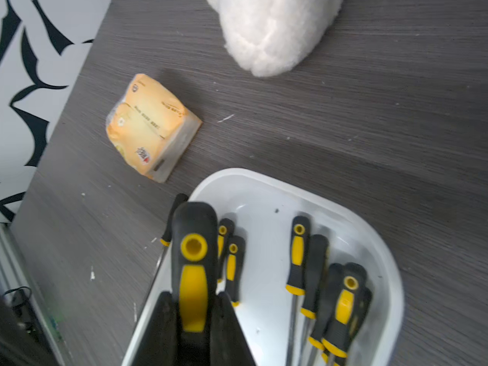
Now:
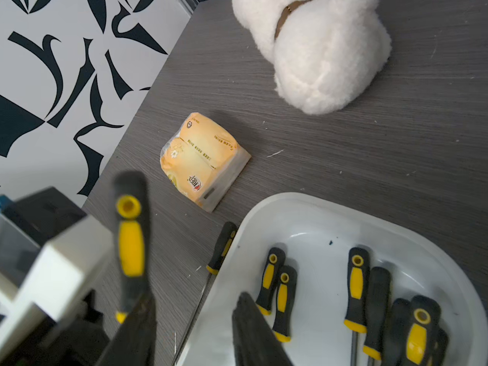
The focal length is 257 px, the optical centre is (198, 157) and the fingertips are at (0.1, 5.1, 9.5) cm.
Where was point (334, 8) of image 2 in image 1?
out of view
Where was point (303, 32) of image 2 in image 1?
out of view
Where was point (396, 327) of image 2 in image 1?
[329, 291]
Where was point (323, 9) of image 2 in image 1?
out of view
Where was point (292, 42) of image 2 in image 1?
out of view
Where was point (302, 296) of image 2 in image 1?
[250, 263]
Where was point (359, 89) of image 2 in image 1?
[307, 49]
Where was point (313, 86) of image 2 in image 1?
[260, 47]
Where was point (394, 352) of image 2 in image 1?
[326, 313]
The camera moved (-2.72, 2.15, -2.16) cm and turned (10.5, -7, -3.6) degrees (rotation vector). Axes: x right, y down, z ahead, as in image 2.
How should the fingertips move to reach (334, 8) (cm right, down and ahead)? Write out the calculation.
Match in image 1: out of view, so can't triangulate
Estimated depth: about 23.7 cm
Right of the camera: about 12.6 cm
Down from the camera: about -12.8 cm
From the fingertips = (right, down, depth) - fingertips = (12.6, -12.8, 23.7) - (0.1, 5.1, 9.5) = (12.5, -17.9, 14.2) cm
Is that point where the fingertips would close? no
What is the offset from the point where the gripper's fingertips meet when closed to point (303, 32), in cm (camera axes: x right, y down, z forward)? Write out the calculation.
Match in image 1: out of view, so can't triangulate
Estimated depth: about 25.4 cm
Right of the camera: about 10.5 cm
Down from the camera: about -11.6 cm
From the fingertips = (right, down, depth) - fingertips = (10.5, -11.6, 25.4) - (0.1, 5.1, 9.5) = (10.4, -16.7, 15.9) cm
Is that point where the fingertips would close? no
